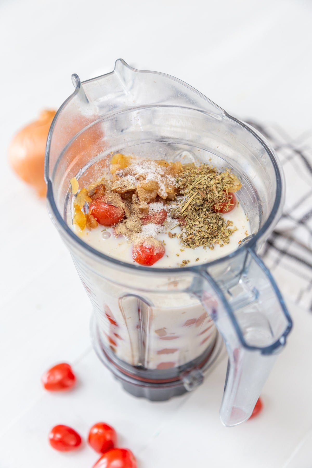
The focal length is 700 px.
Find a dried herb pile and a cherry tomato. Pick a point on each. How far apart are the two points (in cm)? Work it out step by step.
Dried herb pile: pixel (203, 205), depth ≈ 45.7 cm
Cherry tomato: pixel (105, 212), depth ≈ 45.3 cm
Gap in the image plane ≈ 6.4 cm
Depth gap = 45.7 - 45.3 = 0.4 cm
Straight-line distance = sqrt(gap in the image plane^2 + depth gap^2) = sqrt(6.4^2 + 0.4^2) = 6.4 cm
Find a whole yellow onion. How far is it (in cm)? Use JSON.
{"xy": [32, 151], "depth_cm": 60.0}
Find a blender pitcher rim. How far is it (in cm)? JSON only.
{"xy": [164, 270], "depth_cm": 37.8}
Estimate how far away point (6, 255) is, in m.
0.592
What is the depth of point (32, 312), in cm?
56.2
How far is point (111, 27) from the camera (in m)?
0.752
